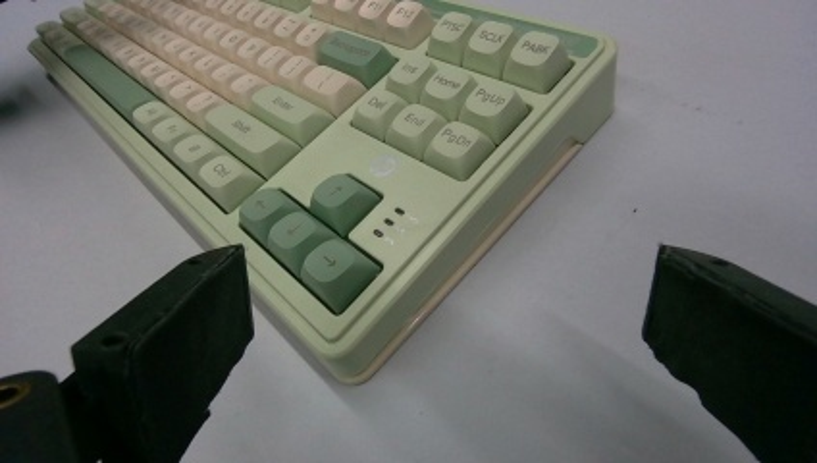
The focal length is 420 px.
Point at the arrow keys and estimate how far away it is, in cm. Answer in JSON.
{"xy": [307, 230], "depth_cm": 13.0}
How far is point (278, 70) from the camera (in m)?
0.19
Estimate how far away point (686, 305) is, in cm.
7.6
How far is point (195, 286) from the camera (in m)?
0.07
